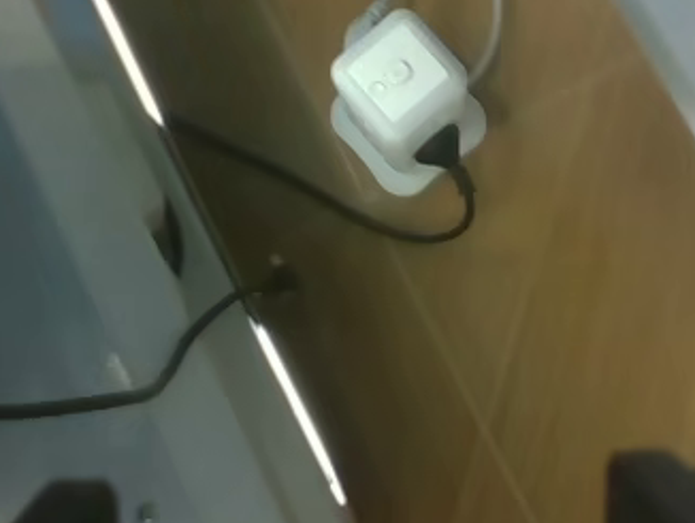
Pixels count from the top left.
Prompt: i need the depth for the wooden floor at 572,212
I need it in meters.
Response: around 0.315 meters

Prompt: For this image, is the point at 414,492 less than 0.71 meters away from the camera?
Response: yes

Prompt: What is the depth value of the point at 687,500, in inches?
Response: around 4.2 inches

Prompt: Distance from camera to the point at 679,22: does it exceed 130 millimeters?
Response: yes

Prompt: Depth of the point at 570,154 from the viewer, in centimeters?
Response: around 31.3 centimeters

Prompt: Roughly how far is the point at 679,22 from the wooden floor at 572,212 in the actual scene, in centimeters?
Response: around 5.1 centimeters

